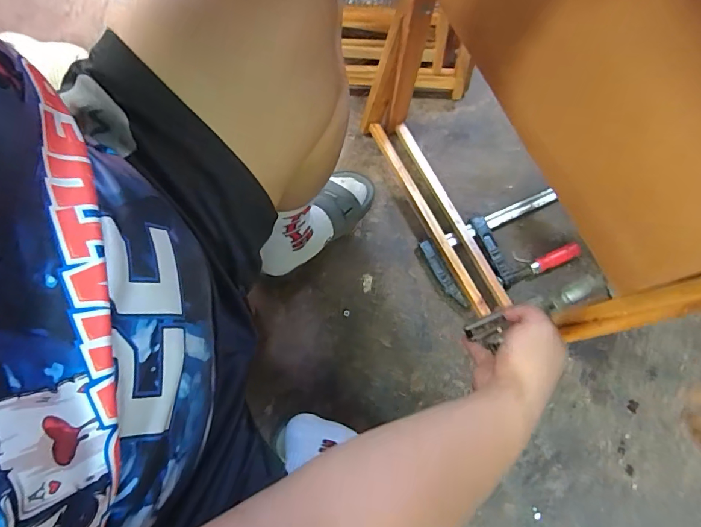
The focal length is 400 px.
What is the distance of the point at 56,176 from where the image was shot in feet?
0.705

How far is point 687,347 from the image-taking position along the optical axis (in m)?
0.756

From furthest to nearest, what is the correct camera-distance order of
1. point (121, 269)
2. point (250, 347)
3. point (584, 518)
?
1. point (584, 518)
2. point (250, 347)
3. point (121, 269)

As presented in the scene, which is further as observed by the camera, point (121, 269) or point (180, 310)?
point (180, 310)

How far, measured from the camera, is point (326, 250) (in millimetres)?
792

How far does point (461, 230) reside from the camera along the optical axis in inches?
30.51

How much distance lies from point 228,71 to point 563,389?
741mm

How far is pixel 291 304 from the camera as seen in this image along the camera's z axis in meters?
0.761

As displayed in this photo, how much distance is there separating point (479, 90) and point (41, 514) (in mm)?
952

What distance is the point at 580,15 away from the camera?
341mm

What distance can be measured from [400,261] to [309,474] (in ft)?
1.723

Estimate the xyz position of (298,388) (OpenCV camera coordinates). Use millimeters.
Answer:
(-92, 220, 706)

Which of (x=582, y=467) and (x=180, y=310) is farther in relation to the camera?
(x=582, y=467)

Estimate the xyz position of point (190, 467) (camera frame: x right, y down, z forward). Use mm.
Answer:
(-117, 148, 292)

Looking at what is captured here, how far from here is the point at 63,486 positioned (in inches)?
6.49

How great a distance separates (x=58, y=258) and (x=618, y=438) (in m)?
0.868

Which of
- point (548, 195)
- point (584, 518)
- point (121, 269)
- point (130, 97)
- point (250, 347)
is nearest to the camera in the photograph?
point (121, 269)

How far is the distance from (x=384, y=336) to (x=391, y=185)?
315 millimetres

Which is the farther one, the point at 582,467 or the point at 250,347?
the point at 582,467

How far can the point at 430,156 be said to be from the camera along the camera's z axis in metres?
0.847

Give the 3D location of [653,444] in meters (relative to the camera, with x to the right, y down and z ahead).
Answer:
(0.538, 0.321, 0.703)

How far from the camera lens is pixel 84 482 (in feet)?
0.583

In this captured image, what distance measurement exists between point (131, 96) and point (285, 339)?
50.3 centimetres
